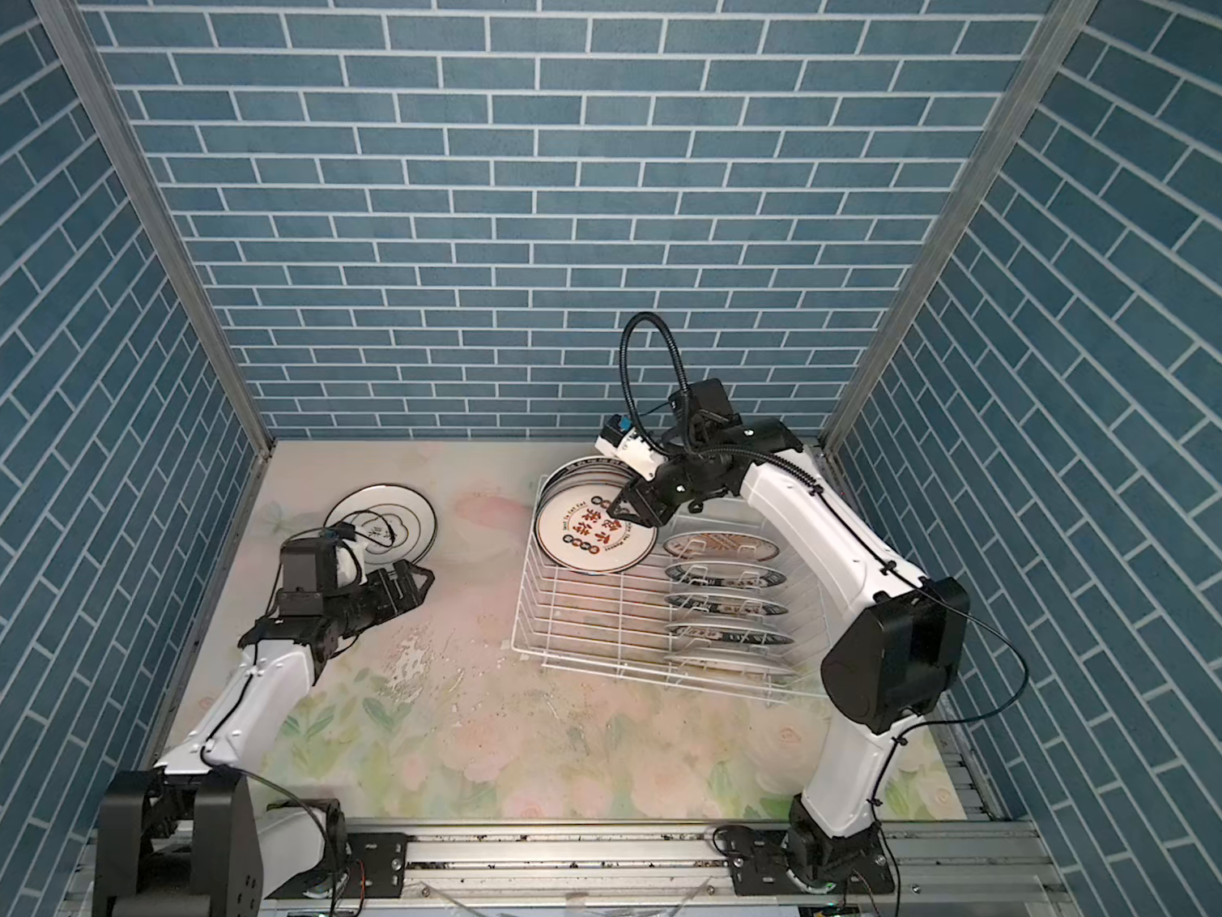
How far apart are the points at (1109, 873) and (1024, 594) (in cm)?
32.0
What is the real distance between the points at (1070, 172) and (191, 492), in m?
1.330
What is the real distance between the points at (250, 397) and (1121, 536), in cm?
132.8
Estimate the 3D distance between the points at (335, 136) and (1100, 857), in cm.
131.3
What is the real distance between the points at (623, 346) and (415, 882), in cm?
71.3
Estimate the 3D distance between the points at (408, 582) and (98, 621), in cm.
41.6
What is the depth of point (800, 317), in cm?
105.2
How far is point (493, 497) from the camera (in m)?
1.145
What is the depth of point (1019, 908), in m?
0.736
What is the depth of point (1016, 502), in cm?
80.4
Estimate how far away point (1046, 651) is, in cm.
76.3
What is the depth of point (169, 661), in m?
0.955
